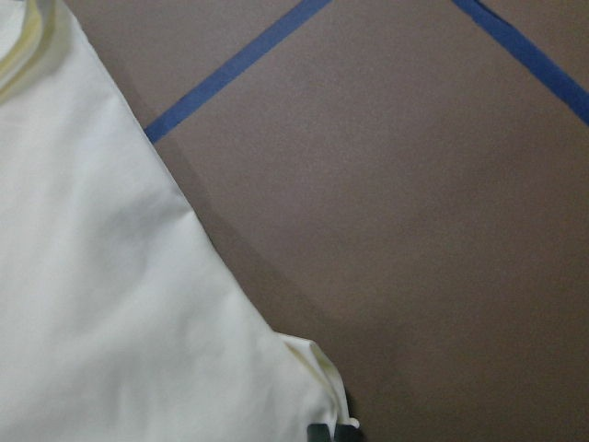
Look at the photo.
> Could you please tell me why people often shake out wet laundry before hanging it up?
Shaking it out helps to reduce wrinkles as it dries.
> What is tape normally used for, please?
Sticking things or marking lines.
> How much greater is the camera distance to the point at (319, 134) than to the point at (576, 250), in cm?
The distance from the camera to the point at (319, 134) exceeds that to the point at (576, 250) by 2.9 centimeters.
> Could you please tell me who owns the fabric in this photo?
Sorry, the photo can't show that.
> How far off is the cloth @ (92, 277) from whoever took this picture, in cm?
From the viewpoint of this photo, the cloth @ (92, 277) is 19.3 centimeters away.
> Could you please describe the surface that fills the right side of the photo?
It is a plain brown surface with blue stripes across it.
